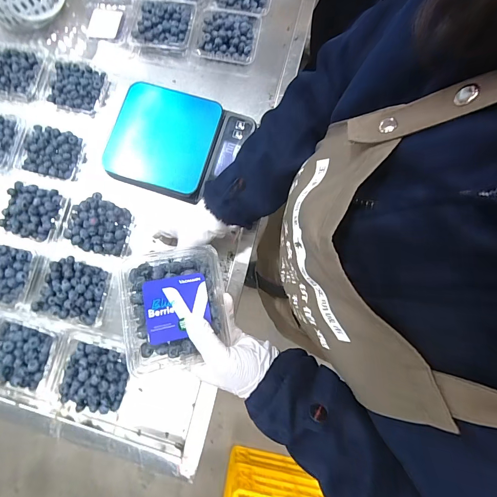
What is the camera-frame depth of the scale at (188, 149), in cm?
57.2
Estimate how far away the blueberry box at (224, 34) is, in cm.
64.1
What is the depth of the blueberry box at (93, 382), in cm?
51.5
